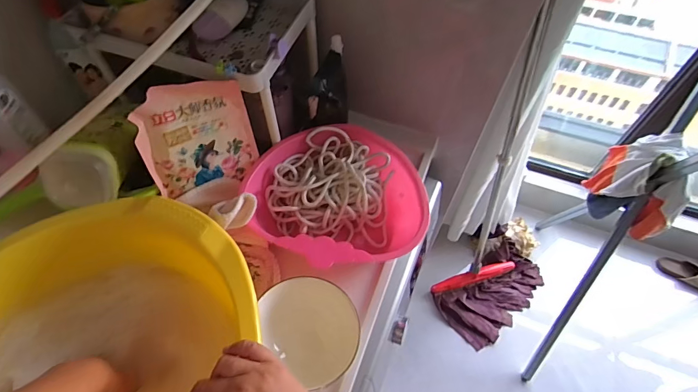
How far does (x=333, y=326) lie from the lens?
505 mm

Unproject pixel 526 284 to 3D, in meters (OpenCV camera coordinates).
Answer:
(0.731, 0.368, 1.630)

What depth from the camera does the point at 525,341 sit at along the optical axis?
1.531 metres

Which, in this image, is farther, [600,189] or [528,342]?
[528,342]

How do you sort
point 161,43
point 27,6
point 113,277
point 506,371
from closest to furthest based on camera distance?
point 161,43 → point 113,277 → point 27,6 → point 506,371

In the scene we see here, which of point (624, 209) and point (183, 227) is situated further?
point (624, 209)

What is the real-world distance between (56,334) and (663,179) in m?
1.222

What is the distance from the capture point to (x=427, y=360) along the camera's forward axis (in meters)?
1.450

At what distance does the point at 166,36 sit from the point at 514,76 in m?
0.971

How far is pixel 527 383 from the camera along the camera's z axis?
1.443 m

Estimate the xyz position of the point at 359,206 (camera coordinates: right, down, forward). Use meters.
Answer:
(0.016, 0.016, 0.611)

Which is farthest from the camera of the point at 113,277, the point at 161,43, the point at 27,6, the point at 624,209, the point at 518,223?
the point at 518,223

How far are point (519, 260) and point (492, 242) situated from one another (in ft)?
0.429

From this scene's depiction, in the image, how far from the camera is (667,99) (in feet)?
4.296

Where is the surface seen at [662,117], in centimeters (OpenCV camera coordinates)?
(103.0, -25.9, 131.8)

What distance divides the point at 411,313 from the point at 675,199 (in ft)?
2.912

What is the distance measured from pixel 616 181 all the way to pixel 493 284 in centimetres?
68.8

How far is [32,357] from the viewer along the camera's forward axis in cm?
44.1

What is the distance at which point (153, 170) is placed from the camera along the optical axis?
552mm

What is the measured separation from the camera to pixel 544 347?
1352 millimetres

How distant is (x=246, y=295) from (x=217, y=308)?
0.419ft

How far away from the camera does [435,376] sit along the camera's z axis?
143.2cm
